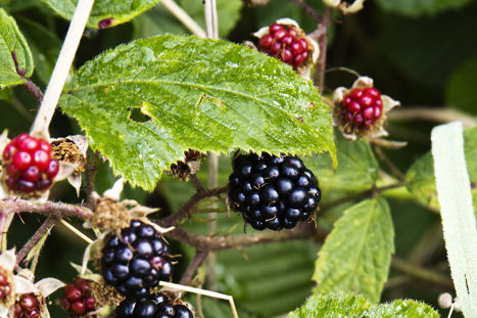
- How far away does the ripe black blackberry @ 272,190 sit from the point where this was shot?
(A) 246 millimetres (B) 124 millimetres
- (A) 246 millimetres
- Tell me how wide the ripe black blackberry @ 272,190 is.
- 17 millimetres.
